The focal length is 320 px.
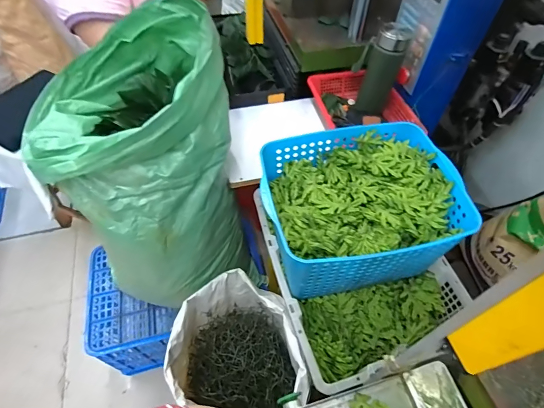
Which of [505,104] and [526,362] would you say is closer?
[526,362]

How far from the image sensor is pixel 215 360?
828 mm

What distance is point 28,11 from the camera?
6.037 ft

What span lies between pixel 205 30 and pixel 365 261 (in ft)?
1.487

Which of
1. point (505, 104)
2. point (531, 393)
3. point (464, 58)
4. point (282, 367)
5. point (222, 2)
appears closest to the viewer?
point (531, 393)

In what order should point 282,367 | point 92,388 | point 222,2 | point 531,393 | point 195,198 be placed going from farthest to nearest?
point 222,2, point 92,388, point 282,367, point 195,198, point 531,393

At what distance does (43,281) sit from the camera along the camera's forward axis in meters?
1.500

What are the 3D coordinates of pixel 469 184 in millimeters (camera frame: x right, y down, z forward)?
(809, -76, 1285)

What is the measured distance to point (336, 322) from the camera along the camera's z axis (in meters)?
0.663

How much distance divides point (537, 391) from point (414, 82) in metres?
0.709

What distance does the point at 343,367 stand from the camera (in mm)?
583

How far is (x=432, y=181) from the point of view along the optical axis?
606 millimetres

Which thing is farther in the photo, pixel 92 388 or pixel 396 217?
pixel 92 388

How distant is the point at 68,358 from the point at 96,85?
3.522ft

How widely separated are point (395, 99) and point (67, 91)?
788 mm

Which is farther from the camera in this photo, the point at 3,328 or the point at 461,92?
the point at 3,328

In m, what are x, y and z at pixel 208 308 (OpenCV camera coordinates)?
(-0.163, 0.272, 0.812)

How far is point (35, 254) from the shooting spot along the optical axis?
156.8 centimetres

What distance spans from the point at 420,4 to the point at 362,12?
0.148m

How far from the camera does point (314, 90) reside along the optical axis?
91.1 cm

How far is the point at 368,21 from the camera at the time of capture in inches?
42.45

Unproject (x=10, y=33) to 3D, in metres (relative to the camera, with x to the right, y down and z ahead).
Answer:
(-1.412, -0.916, 1.851)

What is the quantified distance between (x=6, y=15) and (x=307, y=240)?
84.31 inches
